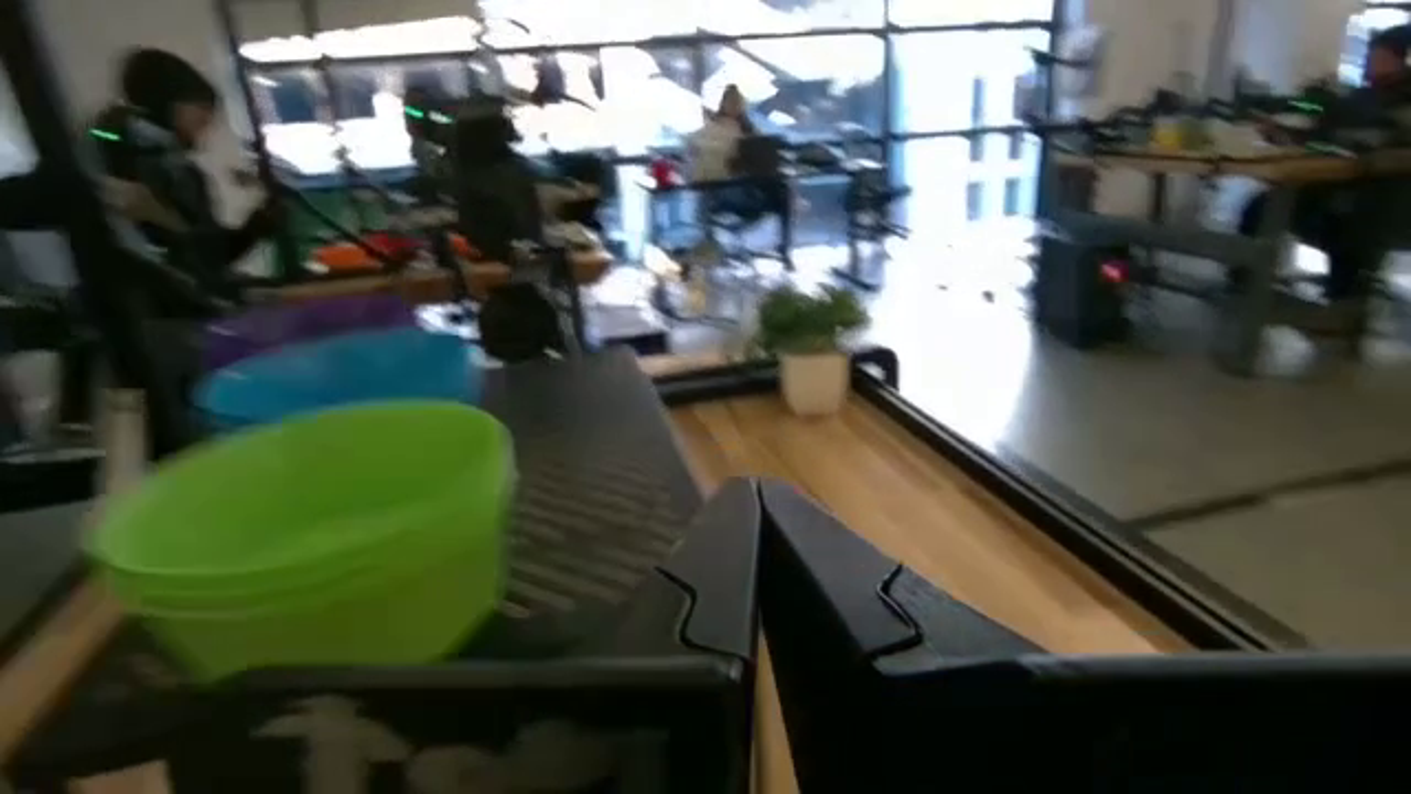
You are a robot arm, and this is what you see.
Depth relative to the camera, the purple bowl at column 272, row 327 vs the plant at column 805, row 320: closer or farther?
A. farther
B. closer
B
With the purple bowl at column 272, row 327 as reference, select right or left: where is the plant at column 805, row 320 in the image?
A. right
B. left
A
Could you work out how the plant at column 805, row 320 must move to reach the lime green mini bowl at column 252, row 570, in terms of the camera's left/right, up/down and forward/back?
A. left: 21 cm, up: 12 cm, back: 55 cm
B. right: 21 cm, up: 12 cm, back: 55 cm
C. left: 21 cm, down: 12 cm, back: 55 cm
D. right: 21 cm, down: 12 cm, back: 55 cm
C
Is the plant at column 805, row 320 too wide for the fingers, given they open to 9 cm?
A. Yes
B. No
B
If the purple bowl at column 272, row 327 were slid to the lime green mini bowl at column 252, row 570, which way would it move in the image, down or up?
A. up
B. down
B
